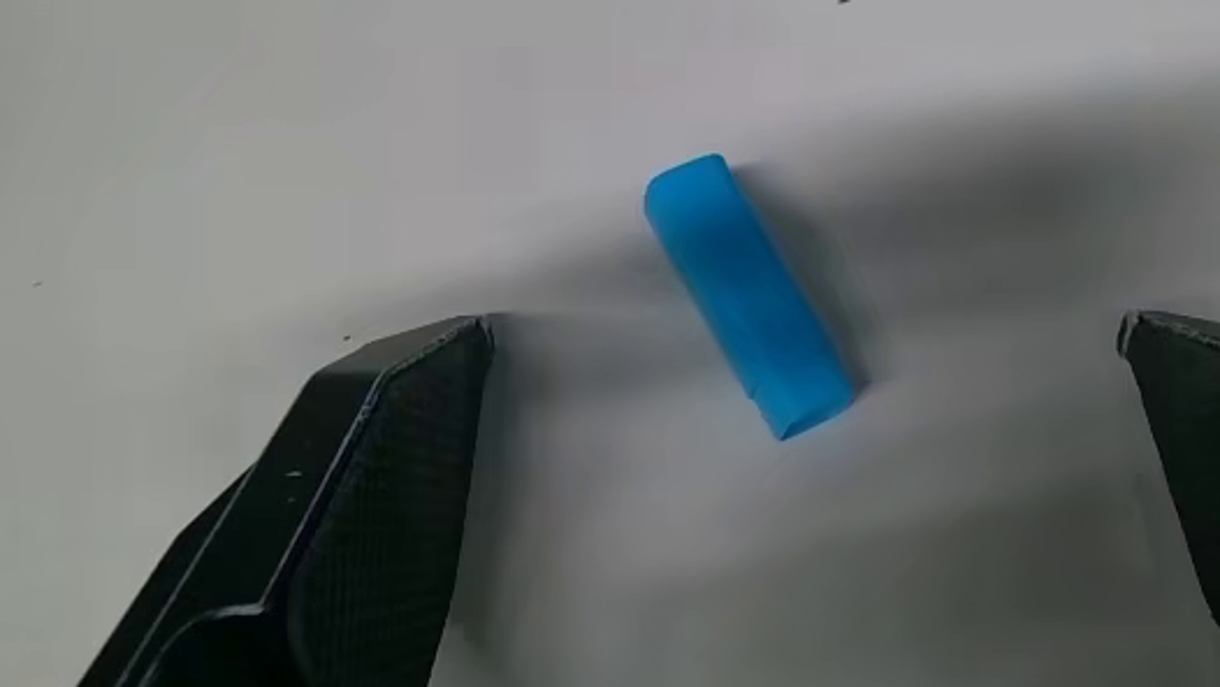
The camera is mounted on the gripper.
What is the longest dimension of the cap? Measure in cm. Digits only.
3.4
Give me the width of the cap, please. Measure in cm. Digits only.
1.1
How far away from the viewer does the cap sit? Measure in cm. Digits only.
10.3
